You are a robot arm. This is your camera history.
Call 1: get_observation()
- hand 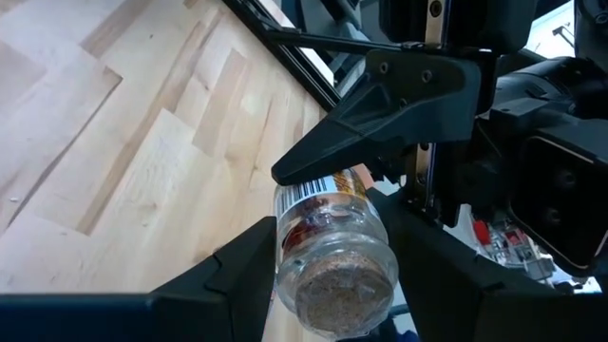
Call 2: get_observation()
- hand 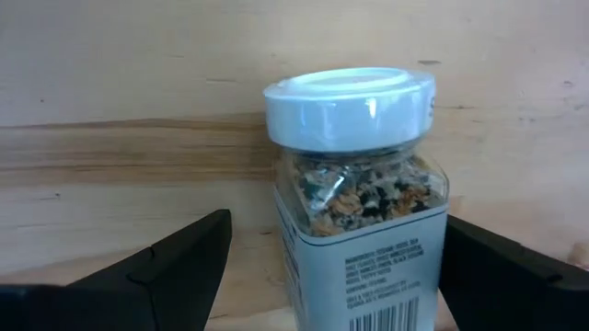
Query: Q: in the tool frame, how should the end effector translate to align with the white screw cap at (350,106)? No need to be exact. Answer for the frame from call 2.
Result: The move is 1mm right and 46mm up.
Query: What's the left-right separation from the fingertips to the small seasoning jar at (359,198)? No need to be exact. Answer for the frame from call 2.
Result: 5mm right or so.
